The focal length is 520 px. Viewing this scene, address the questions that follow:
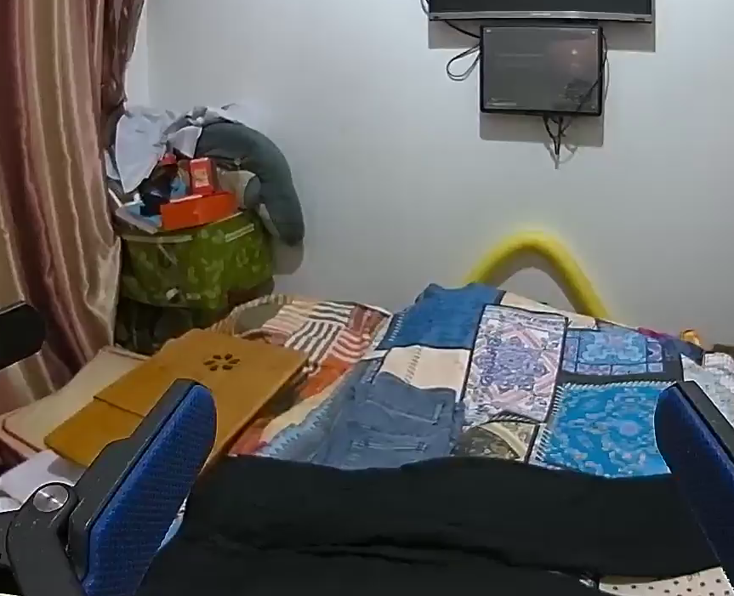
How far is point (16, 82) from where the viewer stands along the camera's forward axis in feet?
4.643

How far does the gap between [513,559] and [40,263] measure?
1.741 m

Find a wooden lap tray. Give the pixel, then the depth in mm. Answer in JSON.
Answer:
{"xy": [246, 381], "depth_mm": 1059}

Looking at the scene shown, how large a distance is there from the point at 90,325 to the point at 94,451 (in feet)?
3.574

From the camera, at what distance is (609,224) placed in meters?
1.613

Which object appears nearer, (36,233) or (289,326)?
(289,326)

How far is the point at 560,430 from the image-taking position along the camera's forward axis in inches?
28.77

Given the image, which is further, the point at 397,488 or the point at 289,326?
the point at 289,326

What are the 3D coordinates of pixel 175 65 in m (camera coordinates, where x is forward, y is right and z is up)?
(2.053, -0.875, 0.989)

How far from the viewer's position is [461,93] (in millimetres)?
1651

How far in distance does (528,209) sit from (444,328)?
852mm

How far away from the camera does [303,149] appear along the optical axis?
195.6 cm

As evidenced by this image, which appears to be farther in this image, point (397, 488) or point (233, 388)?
point (233, 388)

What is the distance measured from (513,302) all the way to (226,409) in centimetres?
61.9

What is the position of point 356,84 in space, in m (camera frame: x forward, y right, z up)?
(1.781, -0.049, 0.761)

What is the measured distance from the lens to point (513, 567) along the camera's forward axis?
464 mm

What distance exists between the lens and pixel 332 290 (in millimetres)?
2131

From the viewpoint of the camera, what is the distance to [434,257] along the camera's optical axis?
1910 millimetres
